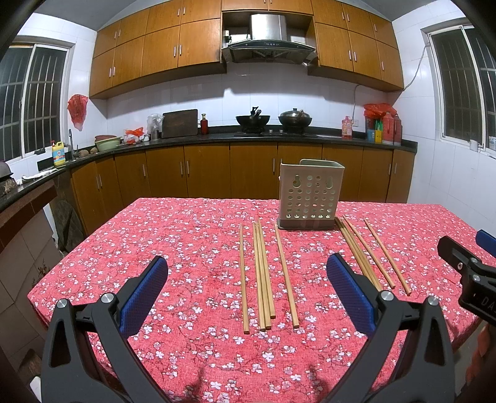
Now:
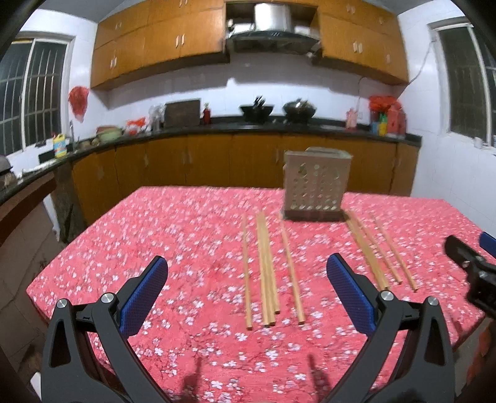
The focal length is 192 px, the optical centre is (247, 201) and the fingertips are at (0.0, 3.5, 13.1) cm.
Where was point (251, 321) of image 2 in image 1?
[248, 326]
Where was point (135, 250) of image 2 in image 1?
[136, 259]
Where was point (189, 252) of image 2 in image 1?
[188, 260]
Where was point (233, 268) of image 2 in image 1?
[230, 276]
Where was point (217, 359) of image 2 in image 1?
[216, 361]
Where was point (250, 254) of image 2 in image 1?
[247, 262]
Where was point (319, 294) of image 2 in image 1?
[313, 299]
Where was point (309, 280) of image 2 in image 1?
[304, 286]
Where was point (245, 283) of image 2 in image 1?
[242, 290]
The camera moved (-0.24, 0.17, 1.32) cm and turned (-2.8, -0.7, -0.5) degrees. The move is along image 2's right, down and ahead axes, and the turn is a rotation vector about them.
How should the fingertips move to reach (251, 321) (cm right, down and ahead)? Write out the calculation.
Same point in image 1: (248, 326)
Lens distortion: too large to triangulate
Estimated depth ≈ 18.7 cm
Right of the camera ≈ 0.5 cm
Down from the camera ≈ 13.7 cm
From the fingertips = (right, down, depth) - fingertips = (0.5, 13.7, 18.7) - (0.0, 3.5, 13.1) = (0.5, 10.2, 5.6) cm
Between the fingers? no
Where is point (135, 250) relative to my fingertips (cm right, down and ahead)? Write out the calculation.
Same point in image 1: (136, 259)
Lens distortion: too large to triangulate
Estimated depth ≈ 29.3 cm
Right of the camera ≈ -20.0 cm
Down from the camera ≈ 8.9 cm
From the fingertips = (right, down, depth) - fingertips = (-20.0, 8.9, 29.3) - (0.0, 3.5, 13.1) = (-20.0, 5.4, 16.2) cm
Between the fingers? no
